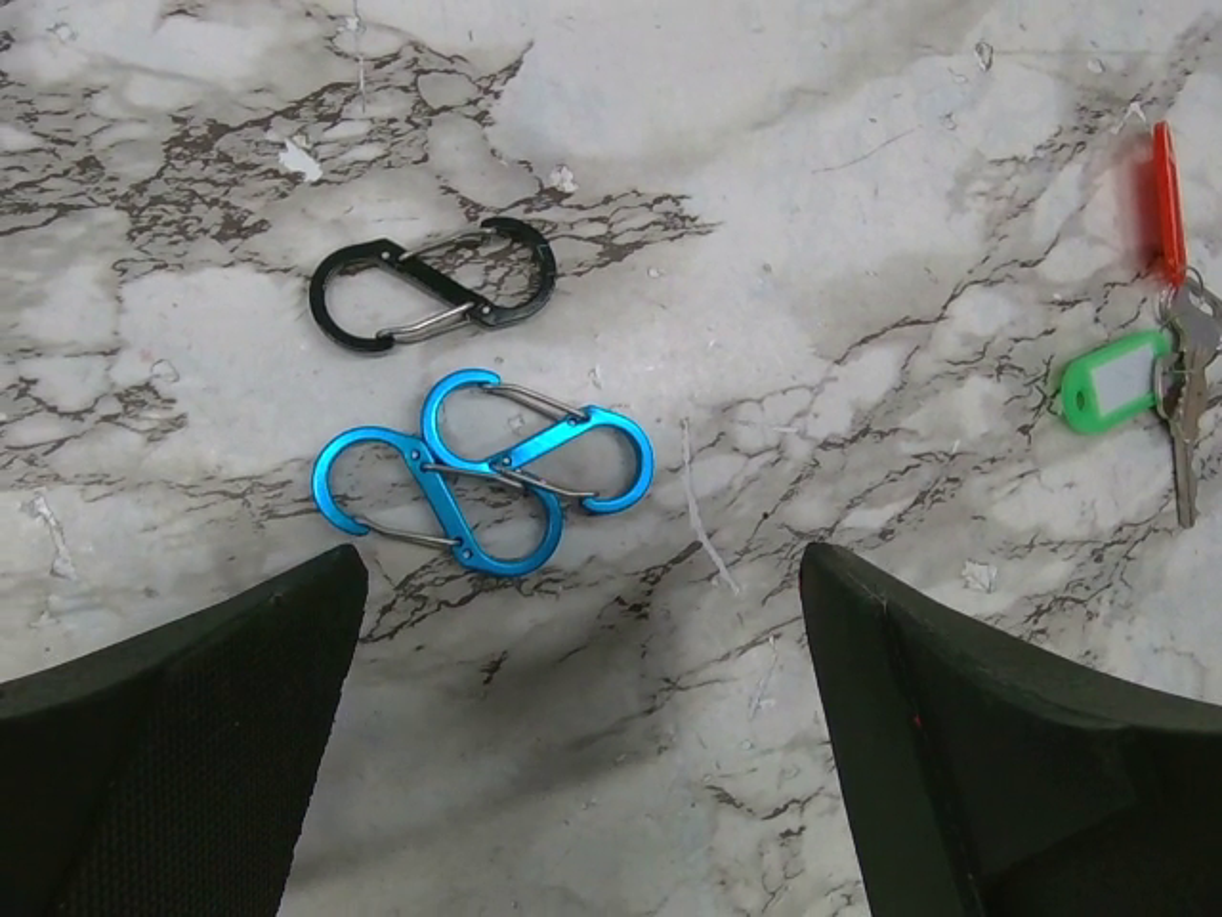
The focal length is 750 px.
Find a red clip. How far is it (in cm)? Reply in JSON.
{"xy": [1165, 153], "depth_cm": 21.4}
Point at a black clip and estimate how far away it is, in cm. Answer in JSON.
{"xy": [468, 306], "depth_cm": 15.6}
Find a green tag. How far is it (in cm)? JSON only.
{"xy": [1104, 383], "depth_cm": 21.1}
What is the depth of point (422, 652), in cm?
15.6
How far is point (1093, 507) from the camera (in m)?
0.213
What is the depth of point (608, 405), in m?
0.170
